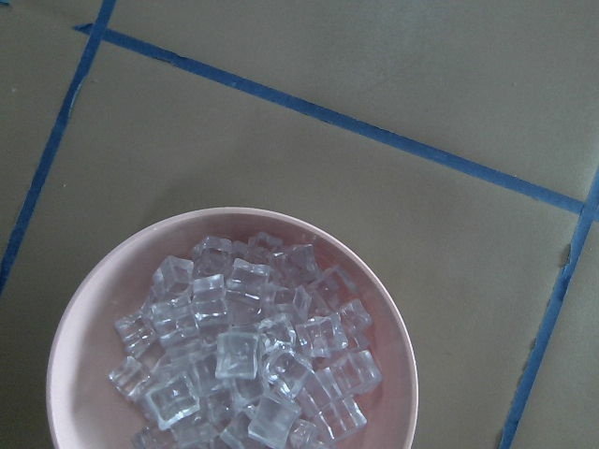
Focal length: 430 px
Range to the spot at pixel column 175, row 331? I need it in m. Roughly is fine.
0.28

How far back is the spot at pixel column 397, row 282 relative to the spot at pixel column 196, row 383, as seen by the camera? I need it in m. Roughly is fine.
0.06

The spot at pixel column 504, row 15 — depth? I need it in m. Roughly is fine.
0.33

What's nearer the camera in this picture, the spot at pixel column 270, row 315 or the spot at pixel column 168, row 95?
spot at pixel column 270, row 315

